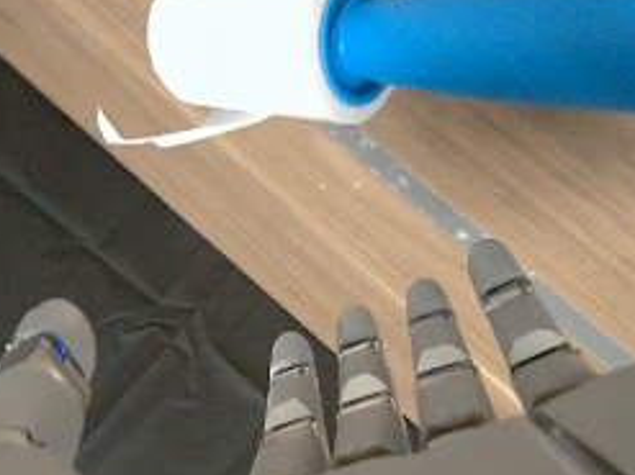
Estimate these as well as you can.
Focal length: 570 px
### Does the camera see the surface at (610, 317) from a shorter distance than the surface at (178, 293)?
A: Yes
B: No
A

### Say the depth of the surface at (438, 276).
A: 326 mm
B: 59 mm
C: 184 mm
D: 104 mm
A

### Report the depth value at the surface at (523, 127).
A: 95 mm
B: 225 mm
C: 146 mm
D: 346 mm
B

### In the actual world, the surface at (610, 317) is how far from the surface at (523, 127)?
A: 96 mm
B: 199 mm
C: 46 mm
D: 416 mm
A

